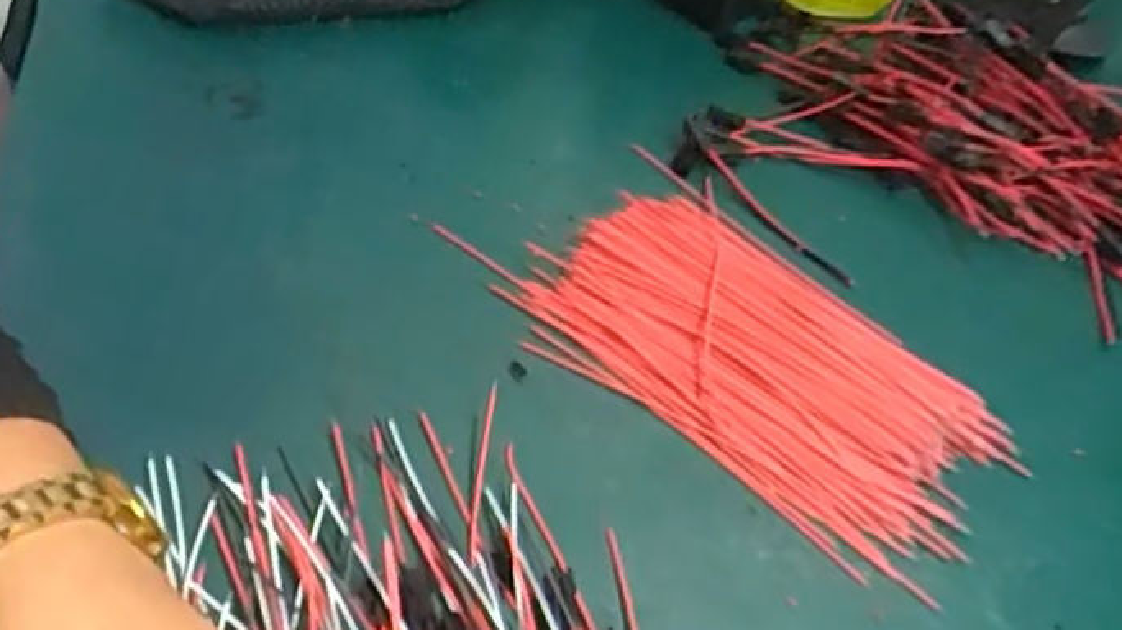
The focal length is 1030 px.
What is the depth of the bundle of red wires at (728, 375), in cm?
38.3
